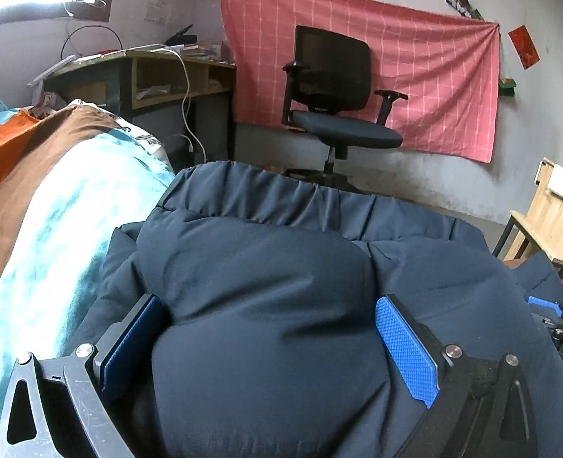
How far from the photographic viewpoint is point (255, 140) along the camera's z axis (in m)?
1.538

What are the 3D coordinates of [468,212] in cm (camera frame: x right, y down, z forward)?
(149.5, -12.2, 159.3)

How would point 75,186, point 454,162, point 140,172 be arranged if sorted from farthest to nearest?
point 454,162 > point 140,172 > point 75,186

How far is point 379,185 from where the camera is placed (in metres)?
1.612

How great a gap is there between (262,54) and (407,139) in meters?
1.018

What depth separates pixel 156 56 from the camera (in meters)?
0.462

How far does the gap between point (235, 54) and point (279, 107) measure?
406 mm

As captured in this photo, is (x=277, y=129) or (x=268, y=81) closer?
(x=268, y=81)

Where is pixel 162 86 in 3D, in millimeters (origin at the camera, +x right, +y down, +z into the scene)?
(-349, -422, 598)

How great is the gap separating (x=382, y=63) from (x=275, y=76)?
2.104 feet

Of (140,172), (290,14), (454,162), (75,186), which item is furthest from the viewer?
(454,162)

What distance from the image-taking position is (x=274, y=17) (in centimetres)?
103.0

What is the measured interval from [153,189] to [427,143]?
167.2cm

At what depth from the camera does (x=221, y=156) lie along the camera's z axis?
5.234 feet

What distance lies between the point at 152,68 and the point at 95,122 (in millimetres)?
353

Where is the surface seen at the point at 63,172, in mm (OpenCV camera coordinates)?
(-254, -66, 205)

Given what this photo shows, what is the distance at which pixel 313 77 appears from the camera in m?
1.104

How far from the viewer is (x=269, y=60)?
1.179m

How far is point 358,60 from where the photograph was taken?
109.4 centimetres

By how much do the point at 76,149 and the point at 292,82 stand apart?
1005 mm

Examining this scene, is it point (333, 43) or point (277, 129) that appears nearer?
point (333, 43)

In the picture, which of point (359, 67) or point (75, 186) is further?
point (359, 67)

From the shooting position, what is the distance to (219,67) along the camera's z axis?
0.952m
